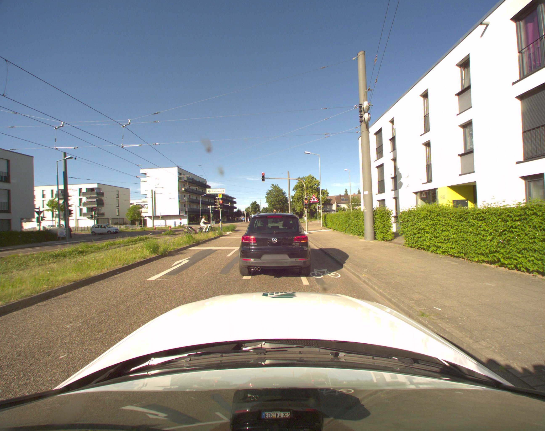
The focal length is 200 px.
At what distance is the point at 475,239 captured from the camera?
17.8 ft

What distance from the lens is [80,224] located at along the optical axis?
59.3 m

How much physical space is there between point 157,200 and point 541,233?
65.6 metres

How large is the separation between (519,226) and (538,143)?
17.0 ft

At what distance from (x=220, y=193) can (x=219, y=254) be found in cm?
1214

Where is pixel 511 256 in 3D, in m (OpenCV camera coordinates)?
(5.33, 0.94, 4.62)

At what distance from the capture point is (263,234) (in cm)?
480

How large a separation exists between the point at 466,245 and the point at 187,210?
6483 centimetres

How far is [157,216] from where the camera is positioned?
59.1 metres

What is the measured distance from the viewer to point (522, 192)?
7359 mm

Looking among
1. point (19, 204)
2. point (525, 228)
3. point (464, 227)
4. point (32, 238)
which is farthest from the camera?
point (19, 204)

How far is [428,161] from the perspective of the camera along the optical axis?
11891 millimetres

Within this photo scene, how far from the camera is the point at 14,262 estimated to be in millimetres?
7890

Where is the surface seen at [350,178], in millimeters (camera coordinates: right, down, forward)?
(11372, -5364, 31414)

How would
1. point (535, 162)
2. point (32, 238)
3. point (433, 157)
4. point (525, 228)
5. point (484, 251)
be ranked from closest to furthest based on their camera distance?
1. point (525, 228)
2. point (484, 251)
3. point (535, 162)
4. point (433, 157)
5. point (32, 238)

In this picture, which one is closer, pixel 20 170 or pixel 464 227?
pixel 464 227

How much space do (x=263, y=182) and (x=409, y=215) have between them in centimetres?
1381

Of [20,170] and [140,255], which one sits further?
[20,170]

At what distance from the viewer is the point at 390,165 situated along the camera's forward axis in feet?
50.1

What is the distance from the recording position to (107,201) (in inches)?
2453

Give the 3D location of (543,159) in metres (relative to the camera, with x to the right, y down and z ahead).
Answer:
(8.68, -1.74, 6.62)

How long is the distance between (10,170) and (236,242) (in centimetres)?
2595

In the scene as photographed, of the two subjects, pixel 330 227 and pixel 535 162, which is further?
pixel 330 227
